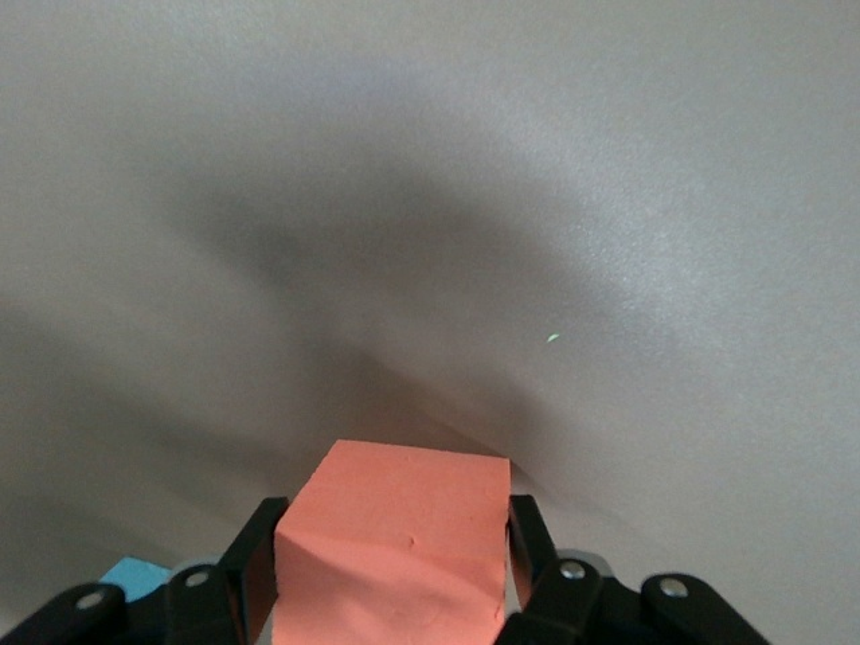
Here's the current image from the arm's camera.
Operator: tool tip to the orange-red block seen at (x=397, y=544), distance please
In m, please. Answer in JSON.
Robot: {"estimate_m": 0.037}
